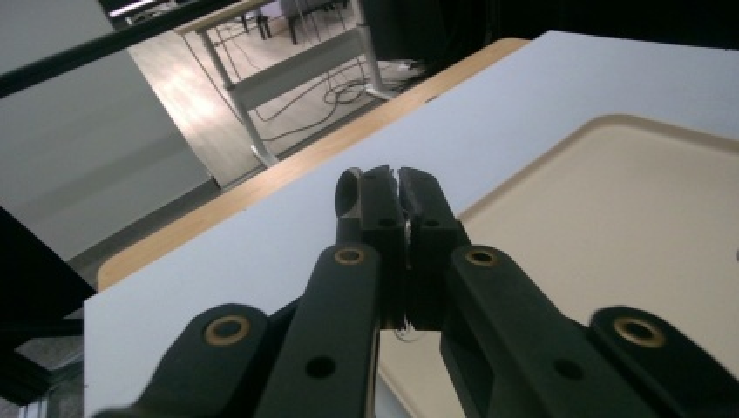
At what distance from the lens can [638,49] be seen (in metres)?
0.540

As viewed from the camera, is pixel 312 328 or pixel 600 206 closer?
pixel 312 328

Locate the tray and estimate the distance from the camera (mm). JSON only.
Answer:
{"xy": [612, 216], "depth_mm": 328}

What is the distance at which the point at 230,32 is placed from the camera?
4.155m

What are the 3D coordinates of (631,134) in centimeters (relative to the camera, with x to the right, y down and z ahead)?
(27.9, -7.9, 40.0)

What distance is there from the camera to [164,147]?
1668mm

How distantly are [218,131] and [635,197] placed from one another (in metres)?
2.540

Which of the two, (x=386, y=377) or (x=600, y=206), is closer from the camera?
(x=386, y=377)

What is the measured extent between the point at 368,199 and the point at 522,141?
396mm

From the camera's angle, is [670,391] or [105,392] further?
[105,392]

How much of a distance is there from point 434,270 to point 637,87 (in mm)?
523

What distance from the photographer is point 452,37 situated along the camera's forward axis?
6.443ft

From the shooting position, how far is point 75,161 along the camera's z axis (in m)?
1.491

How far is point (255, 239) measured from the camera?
17.05 inches

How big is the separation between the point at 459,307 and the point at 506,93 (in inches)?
20.76

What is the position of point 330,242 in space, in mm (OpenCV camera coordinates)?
(-41, 35, 397)

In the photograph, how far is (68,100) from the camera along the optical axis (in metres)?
1.404

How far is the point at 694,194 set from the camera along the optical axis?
0.324 m
